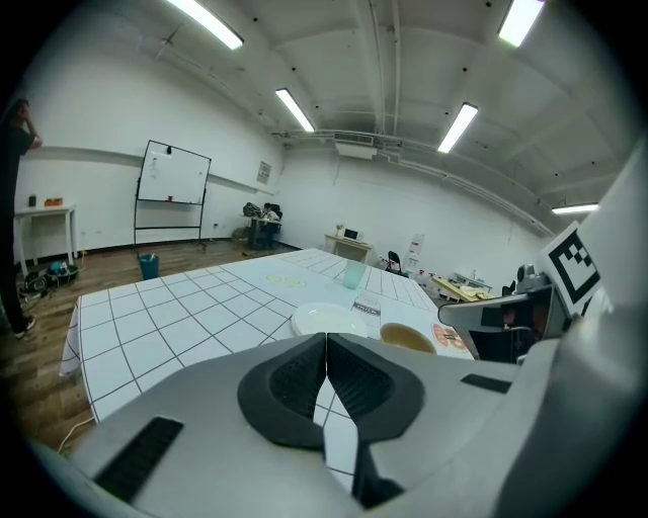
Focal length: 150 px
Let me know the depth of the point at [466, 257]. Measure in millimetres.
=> 2962 millimetres from the camera.
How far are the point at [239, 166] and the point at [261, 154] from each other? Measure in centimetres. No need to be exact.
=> It comes to 80 centimetres.
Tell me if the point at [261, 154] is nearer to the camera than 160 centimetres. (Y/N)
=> N.
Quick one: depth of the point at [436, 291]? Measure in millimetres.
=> The depth is 3134 millimetres.
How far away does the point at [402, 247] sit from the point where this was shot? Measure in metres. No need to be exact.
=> Close to 3.45 metres.
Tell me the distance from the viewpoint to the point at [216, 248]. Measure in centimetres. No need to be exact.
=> 270 centimetres from the camera.
